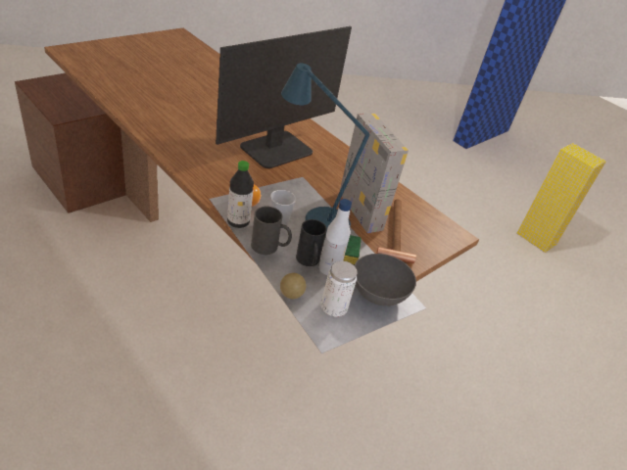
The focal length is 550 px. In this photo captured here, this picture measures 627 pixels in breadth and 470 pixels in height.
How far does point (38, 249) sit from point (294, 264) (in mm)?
1665

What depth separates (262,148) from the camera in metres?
1.912

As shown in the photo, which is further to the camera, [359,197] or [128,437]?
[128,437]

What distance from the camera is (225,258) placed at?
9.051 ft

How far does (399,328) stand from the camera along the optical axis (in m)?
2.585

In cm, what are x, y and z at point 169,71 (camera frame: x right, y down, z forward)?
(-59.0, -67.0, 225.7)

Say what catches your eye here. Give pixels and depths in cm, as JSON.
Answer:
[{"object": "box", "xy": [373, 172], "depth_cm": 157.6}, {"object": "bottle", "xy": [336, 238], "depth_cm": 141.0}, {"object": "ball", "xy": [293, 286], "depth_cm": 136.7}, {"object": "hammer", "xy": [397, 237], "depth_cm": 162.8}]

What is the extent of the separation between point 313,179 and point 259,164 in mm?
190

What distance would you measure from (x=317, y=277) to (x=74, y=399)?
1189mm

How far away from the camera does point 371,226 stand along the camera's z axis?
5.420ft

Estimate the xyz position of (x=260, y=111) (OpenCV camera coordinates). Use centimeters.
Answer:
(-17.2, -39.8, 176.6)

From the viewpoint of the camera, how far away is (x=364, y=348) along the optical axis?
2465 mm

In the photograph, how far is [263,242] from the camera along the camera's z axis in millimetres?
1490

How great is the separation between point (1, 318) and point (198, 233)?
974mm

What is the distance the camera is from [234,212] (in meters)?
1.553

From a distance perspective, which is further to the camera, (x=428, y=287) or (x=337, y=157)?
(x=428, y=287)

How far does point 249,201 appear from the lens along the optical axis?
154.0 centimetres
